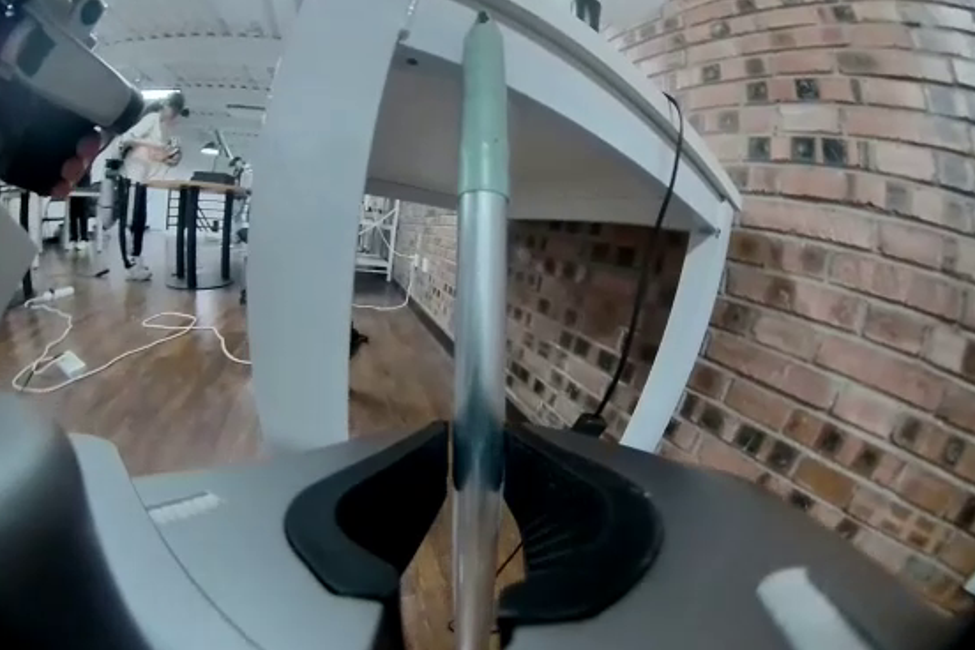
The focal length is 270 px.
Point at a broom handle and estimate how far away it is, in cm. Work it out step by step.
Pixel: (476, 256)
Endpoints: (454, 360), (503, 361)
Apparent size = sqrt((503 - 454)**2 + (361 - 360)**2) = 49 px
Physical size ~ 1.8 cm
Depth = focal length * physical size / apparent size = 270 * 1.8 / 49 = 9.9 cm
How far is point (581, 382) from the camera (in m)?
0.638
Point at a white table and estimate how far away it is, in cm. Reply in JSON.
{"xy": [325, 204], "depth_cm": 10.6}
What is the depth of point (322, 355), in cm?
12.2
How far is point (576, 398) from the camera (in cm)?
64.5
